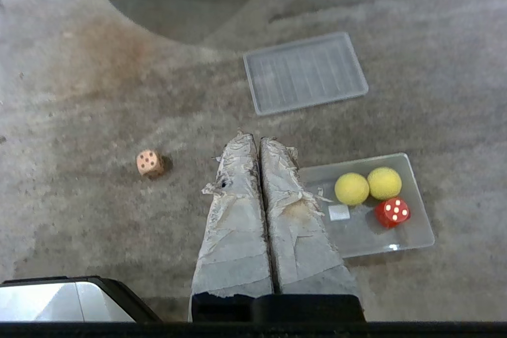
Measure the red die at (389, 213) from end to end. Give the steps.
Actual size ≈ 6.0 cm
Opposite edges: (378, 220), (406, 204)
Size in the image = √((406 − 378)² + (220 − 204)²) = 32 px
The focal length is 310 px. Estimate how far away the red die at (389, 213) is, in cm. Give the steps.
Distance = focal length × actual size ÷ size in the image = 310 × 6.0 ÷ 32 = 58.1 cm
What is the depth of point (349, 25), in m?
0.81
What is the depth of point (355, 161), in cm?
64.5
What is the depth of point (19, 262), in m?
0.70
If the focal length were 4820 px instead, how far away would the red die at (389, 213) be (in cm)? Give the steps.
Distance = focal length × actual size ÷ size in the image = 4820 × 6.0 ÷ 32 = 903.8 cm
